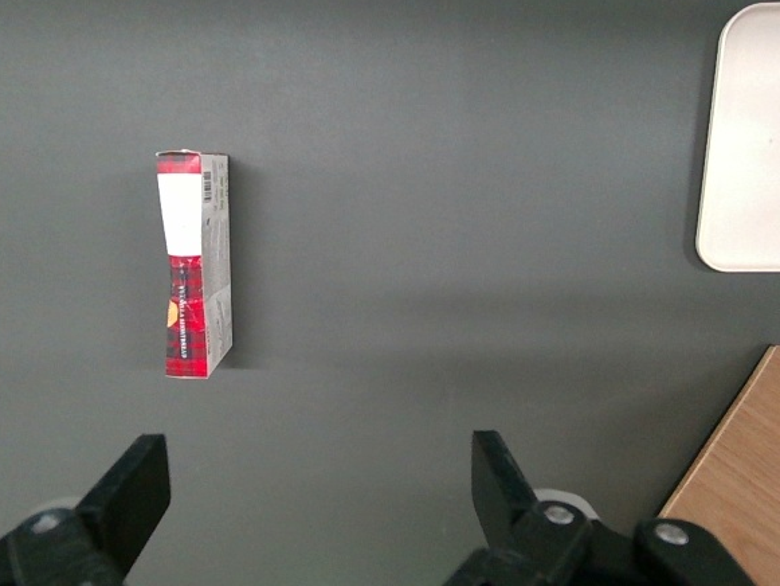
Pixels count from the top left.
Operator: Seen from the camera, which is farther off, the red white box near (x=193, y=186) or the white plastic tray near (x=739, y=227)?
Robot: The white plastic tray is farther.
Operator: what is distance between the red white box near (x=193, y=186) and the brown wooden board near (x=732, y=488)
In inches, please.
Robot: Best guess: 24.0 inches.
